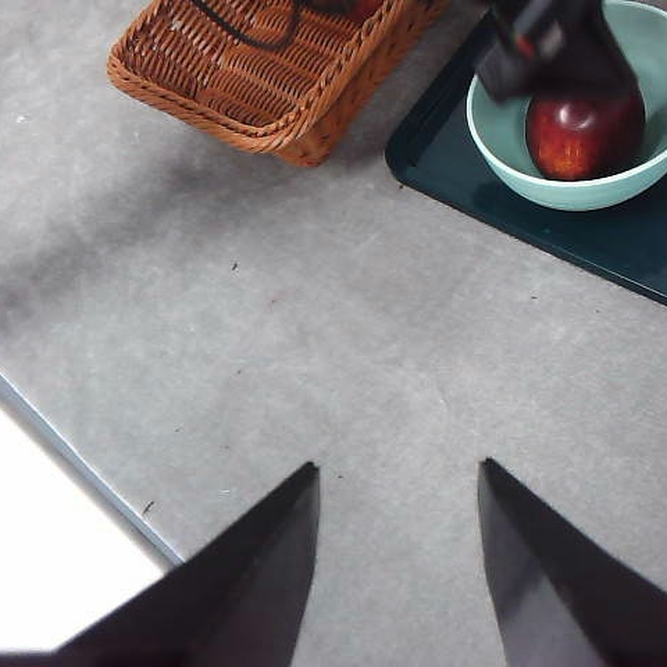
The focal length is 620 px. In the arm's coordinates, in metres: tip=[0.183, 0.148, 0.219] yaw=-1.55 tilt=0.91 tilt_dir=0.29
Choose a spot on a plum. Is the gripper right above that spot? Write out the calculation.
Plum: at (582, 132)
Where the gripper would land: (534, 591)
Gap right in the image ≈ 0.052 m
Gap up in the image ≈ 0.206 m
Image right, in the arm's axes = (cos(yaw), sin(yaw)) = (cos(-1.55), sin(-1.55)) = (0.021, -1.000)
Image up, in the arm's axes = (-sin(yaw), cos(yaw)) = (1.000, 0.021)
Move = gap right × image right + gap up × image up = 0.052 × (0.021, -1.000) + 0.206 × (1.000, 0.021) = (0.207, -0.048) m
New position = tip + move = (0.183, 0.148) + (0.207, -0.048) = (0.390, 0.100) m
Length of the move = √(0.207² + (-0.048)²) = 0.212 m
Lined up (within 0.02 m)? 0.212 ≥ 0.02, so no
